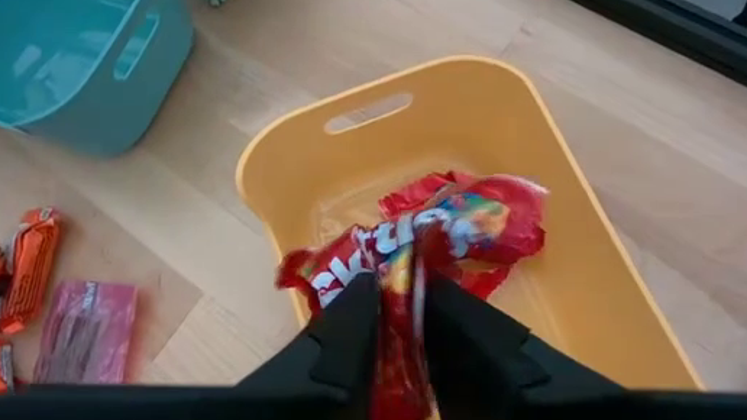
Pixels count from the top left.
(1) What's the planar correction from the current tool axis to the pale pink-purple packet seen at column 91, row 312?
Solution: 169 mm to the left, then 100 mm down.
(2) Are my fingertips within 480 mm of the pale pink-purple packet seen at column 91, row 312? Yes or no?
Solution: Yes.
